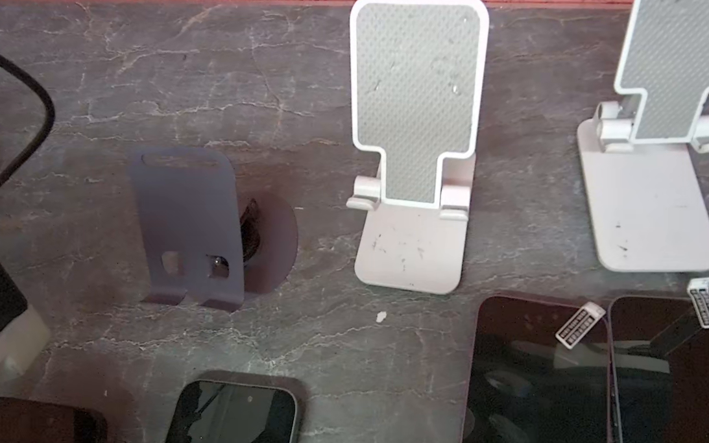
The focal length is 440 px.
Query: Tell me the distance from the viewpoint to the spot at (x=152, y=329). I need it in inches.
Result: 11.1
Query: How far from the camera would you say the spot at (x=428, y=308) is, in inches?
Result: 10.2
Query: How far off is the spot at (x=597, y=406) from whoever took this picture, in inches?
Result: 8.0
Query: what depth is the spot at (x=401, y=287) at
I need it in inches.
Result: 10.3
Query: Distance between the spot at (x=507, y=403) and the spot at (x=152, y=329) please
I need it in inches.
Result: 8.7
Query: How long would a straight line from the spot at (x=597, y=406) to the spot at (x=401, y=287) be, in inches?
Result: 4.8
